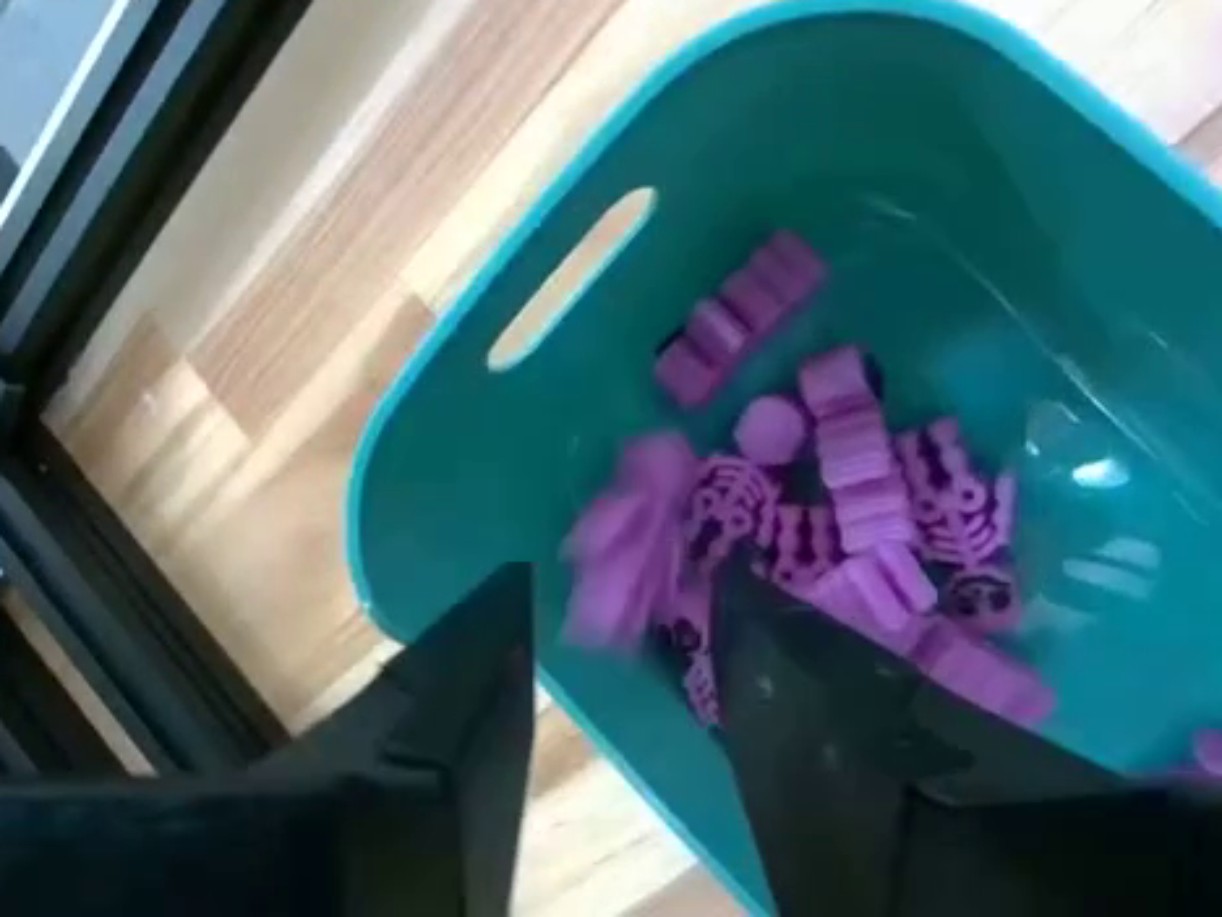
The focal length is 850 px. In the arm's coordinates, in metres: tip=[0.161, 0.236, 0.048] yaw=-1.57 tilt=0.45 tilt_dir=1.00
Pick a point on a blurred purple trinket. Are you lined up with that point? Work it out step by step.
Blurred purple trinket: at (617, 557)
Going straight down, the gripper lands at: (695, 540)
Error right in the picture ≈ -0.012 m
Error up in the picture ≈ -0.003 m
Picture right, in the arm's axes = (cos(yaw), sin(yaw)) = (cos(-1.57), sin(-1.57)) = (0.001, -1.000)
Picture up, in the arm's axes = (-sin(yaw), cos(yaw)) = (1.000, 0.001)
Move = error right × picture right + error up × picture up = -0.012 × (0.001, -1.000) + (-0.003) × (1.000, 0.001) = (-0.003, 0.012) m
Target = tip + move = (0.161, 0.236) + (-0.003, 0.012) = (0.158, 0.248) m
Length of the move = √((-0.003)² + 0.012²) = 0.012 m
Lined up (within 0.02 m)? 0.012 < 0.02, so yes
